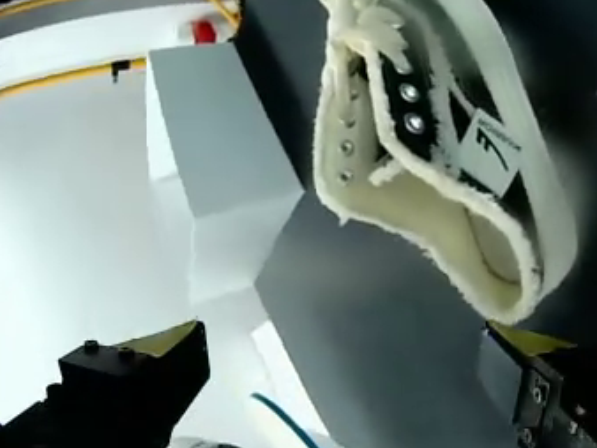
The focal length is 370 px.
Q: Is it the case that the spot at (x=221, y=25) is closer to the camera than the spot at (x=177, y=209)? Yes or no?
A: no
Q: quick check: the spot at (x=212, y=7) or the spot at (x=573, y=242) closer to cam?
A: spot at (x=573, y=242)
Q: Would you say the spot at (x=214, y=30) lies more than 4 ft from where the camera is? Yes or no?
A: yes
